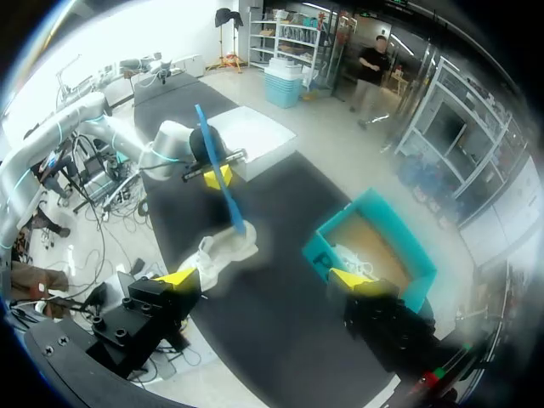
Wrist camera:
lens-to-pixel <337, 148> distance - 2.1 m
farther from camera (pixel <286, 145> vs pixel <201, 70>) - Pixel <201, 70>
pixel <202, 83> or pixel <263, 133> nearer camera - Pixel <263, 133>
pixel <344, 116> depth estimate - 2.6 m
